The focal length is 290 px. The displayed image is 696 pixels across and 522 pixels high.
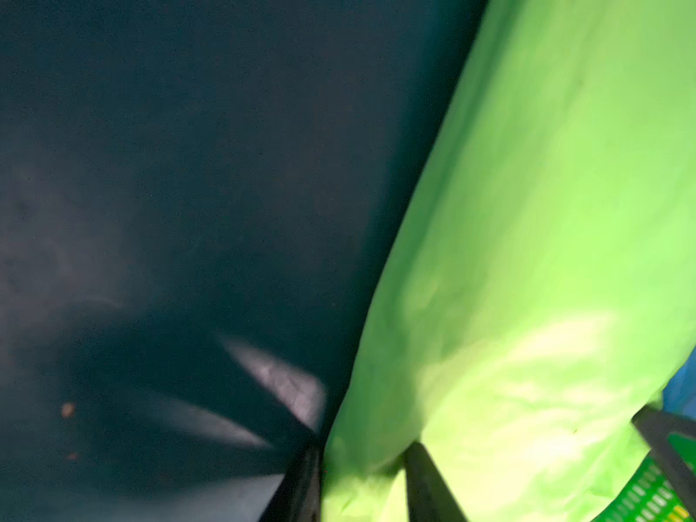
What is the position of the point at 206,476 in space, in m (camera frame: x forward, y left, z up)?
(0.081, 0.038, -0.056)

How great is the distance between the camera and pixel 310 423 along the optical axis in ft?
0.296

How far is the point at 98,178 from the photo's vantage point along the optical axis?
1.92 inches

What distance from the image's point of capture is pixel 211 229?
58 millimetres

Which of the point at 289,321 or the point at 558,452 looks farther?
the point at 558,452

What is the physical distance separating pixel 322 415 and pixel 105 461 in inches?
2.05

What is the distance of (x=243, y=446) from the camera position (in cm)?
8.2

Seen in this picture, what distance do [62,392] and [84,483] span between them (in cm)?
2.5

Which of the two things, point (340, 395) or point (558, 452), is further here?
point (558, 452)

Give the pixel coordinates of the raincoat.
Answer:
(562, 270)

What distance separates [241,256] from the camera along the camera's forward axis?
0.204ft

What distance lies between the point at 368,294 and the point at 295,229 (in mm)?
27

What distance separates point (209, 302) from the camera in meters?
0.063

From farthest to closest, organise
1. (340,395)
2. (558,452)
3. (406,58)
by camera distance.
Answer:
(558,452) → (340,395) → (406,58)

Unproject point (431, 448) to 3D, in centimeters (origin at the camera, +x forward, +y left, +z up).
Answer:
(9.6, -2.8, -6.0)

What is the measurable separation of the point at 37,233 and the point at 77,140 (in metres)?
0.015

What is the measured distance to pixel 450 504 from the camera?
6.3 cm

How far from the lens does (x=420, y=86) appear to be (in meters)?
0.062
